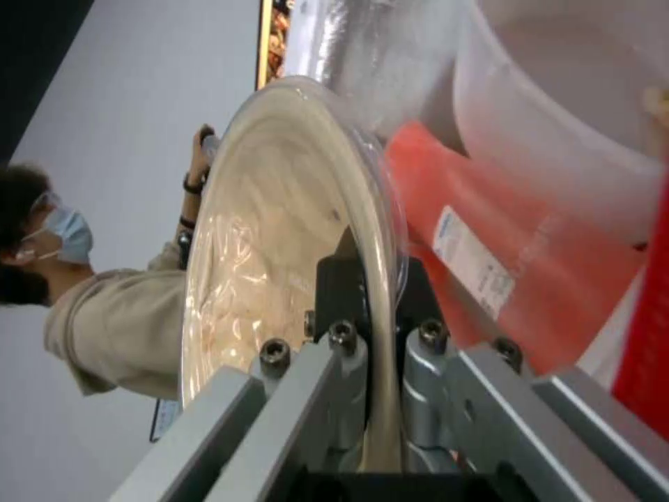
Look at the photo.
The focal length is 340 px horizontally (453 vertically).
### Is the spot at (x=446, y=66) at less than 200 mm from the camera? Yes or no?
no

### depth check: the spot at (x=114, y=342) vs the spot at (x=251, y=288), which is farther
spot at (x=114, y=342)

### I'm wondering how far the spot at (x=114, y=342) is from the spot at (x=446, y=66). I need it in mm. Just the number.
821

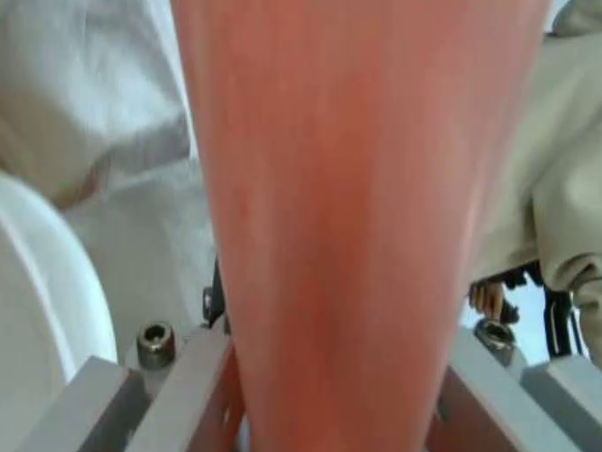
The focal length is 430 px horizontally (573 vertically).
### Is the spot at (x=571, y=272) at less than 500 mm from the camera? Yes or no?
no

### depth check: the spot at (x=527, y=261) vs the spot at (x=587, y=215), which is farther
spot at (x=527, y=261)

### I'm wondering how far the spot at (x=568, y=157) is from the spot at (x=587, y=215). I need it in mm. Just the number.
74

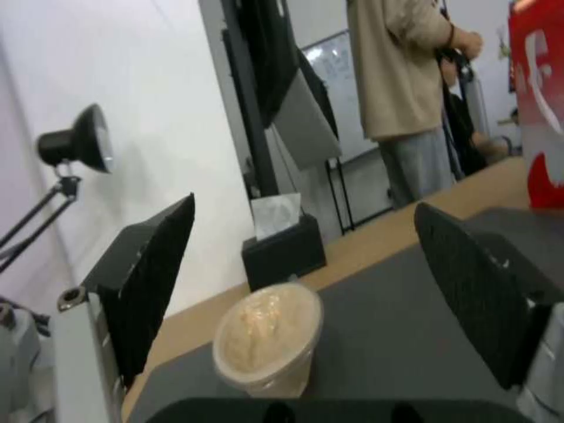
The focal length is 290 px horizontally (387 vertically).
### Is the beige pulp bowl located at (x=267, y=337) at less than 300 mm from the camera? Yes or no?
no

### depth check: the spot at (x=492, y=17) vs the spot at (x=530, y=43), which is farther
spot at (x=492, y=17)

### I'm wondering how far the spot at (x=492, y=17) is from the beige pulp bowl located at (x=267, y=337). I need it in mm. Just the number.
3926

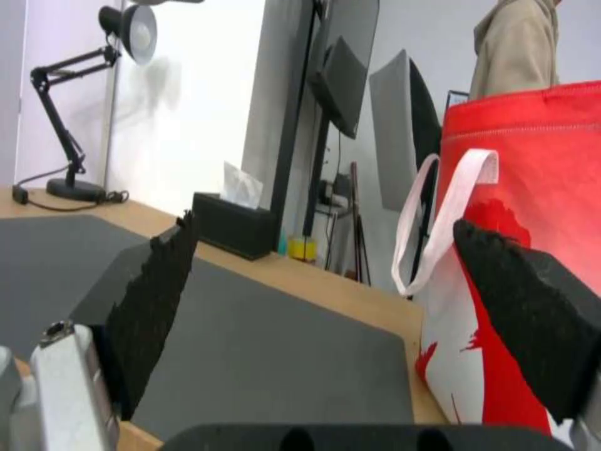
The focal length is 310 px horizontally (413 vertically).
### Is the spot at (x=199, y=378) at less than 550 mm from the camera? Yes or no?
yes

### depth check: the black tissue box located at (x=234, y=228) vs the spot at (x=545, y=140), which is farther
black tissue box located at (x=234, y=228)

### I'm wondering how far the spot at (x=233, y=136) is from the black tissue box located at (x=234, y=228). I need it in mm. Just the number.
304

